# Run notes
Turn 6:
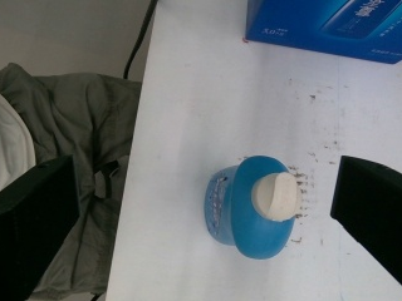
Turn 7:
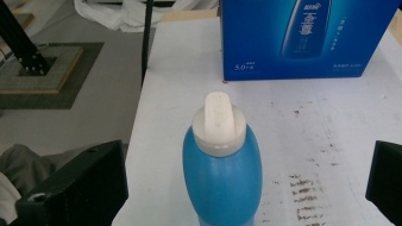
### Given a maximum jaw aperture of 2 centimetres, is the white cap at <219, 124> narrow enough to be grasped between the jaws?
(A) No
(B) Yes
A

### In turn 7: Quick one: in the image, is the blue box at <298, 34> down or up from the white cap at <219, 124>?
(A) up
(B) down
A

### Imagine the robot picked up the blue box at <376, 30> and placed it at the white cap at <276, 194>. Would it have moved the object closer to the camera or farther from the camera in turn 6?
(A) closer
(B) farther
A

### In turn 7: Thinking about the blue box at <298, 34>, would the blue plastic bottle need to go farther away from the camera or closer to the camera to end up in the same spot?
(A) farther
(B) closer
A

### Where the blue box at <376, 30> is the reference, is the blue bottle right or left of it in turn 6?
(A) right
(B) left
B

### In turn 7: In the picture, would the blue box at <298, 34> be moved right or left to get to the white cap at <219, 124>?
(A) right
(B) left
B

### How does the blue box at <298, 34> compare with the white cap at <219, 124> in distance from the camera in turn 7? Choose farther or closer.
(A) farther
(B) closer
A

